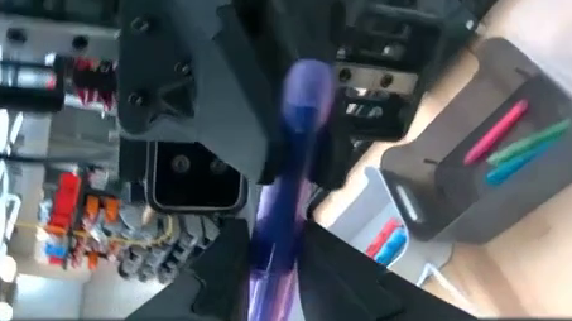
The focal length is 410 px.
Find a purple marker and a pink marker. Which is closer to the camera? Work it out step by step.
Purple marker: at (308, 90), depth ≈ 8.4 cm
Pink marker: at (503, 127), depth ≈ 45.2 cm
Compare the depths: 8.4 < 45.2
Closer: purple marker
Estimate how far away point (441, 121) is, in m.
0.492
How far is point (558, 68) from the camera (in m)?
0.415
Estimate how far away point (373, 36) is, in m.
0.164
